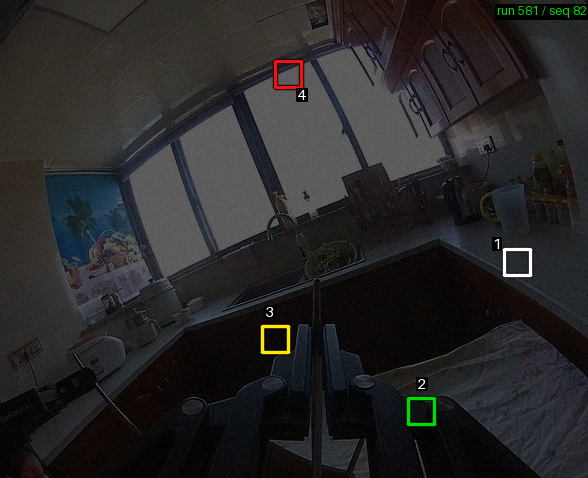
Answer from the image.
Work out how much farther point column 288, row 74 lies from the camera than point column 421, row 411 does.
Something like 1.72 m.
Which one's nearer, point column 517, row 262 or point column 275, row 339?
Should be point column 517, row 262.
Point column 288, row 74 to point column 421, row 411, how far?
Just about 2.20 m.
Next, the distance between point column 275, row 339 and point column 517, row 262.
~1.11 m
